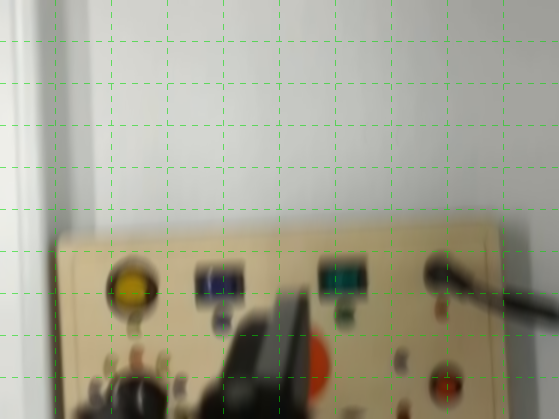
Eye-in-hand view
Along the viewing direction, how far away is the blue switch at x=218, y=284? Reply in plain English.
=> The image puts the blue switch at x=218, y=284 at a depth of 33.3 cm.
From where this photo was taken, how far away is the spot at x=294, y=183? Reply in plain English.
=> The z-distance from the camera to the spot at x=294, y=183 is 35.6 cm.
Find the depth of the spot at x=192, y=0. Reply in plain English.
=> The distance from the camera to the spot at x=192, y=0 is 36.7 cm.
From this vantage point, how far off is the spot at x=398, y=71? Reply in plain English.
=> The spot at x=398, y=71 appears at a camera distance of 34.9 cm.
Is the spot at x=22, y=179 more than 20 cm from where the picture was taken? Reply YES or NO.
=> YES
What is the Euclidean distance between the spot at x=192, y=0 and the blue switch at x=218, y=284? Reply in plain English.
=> The spot at x=192, y=0 and the blue switch at x=218, y=284 sit about 14.0 cm from each other.
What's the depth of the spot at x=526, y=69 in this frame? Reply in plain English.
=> Measured from the camera, the spot at x=526, y=69 is 33.8 cm away.
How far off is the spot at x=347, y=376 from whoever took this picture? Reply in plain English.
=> Seen from the camera, the spot at x=347, y=376 lies at a depth of 32.5 cm.
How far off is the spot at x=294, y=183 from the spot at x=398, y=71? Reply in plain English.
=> Taking depth into account, the spot at x=398, y=71 and the spot at x=294, y=183 are 7.3 cm apart.
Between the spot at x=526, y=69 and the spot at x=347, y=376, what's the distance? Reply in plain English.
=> The distance from the spot at x=526, y=69 to the spot at x=347, y=376 is 16.6 cm.
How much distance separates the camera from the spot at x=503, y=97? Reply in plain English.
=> Along the camera's viewing axis, the spot at x=503, y=97 is 33.9 cm out.
